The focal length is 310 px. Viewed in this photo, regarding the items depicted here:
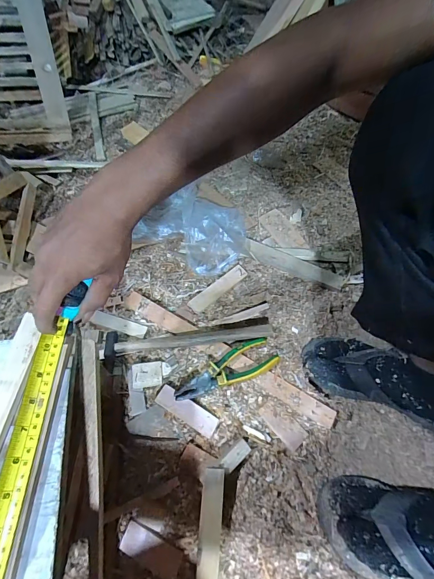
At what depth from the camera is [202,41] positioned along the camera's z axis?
3.996 feet

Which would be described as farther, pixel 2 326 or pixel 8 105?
pixel 8 105

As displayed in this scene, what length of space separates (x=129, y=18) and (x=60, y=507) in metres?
1.406

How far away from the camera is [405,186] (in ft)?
0.777

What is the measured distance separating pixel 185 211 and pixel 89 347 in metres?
0.361

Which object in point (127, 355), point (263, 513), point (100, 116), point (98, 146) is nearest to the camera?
point (263, 513)

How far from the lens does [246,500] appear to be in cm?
42.5

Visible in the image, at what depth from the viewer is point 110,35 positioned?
108.8 centimetres

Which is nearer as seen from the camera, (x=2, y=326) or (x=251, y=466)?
(x=251, y=466)

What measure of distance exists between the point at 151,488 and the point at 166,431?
7.5 cm

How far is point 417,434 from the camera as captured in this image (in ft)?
1.556

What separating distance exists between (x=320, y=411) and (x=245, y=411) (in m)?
0.118

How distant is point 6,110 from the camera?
39.90 inches

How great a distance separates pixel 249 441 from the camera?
457 millimetres

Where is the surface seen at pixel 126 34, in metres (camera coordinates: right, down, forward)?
(-0.318, -0.893, 1.101)

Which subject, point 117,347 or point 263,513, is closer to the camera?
point 263,513

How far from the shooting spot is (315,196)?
75.0 cm

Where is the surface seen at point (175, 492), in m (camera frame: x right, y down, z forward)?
(-0.056, 0.275, 0.425)

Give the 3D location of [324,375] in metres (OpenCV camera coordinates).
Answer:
(0.181, 0.145, 0.528)

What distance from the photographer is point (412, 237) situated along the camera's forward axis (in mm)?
253

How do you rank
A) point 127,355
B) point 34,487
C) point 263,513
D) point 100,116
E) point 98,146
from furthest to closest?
point 100,116, point 98,146, point 127,355, point 263,513, point 34,487

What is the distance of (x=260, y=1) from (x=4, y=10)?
1.144m

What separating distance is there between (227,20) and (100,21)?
644mm
